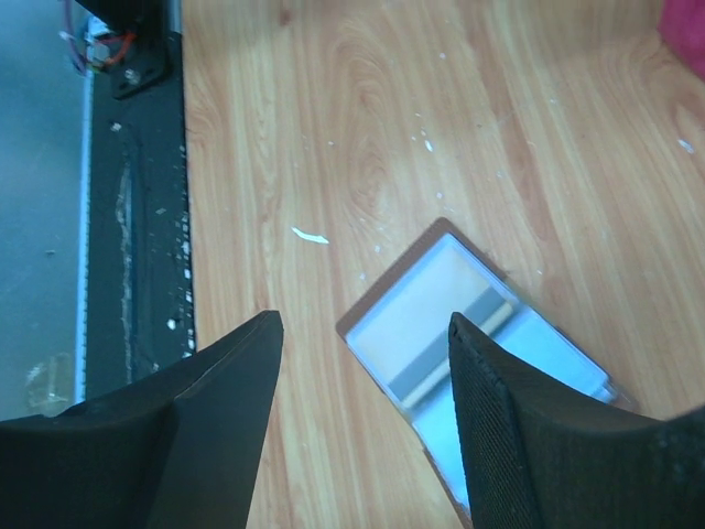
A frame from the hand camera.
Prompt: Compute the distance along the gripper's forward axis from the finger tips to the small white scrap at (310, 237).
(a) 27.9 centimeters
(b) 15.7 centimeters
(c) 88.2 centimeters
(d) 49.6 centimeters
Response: (b)

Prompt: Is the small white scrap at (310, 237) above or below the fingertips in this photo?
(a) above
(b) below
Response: (a)

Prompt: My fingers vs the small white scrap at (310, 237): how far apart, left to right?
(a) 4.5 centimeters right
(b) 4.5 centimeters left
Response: (b)

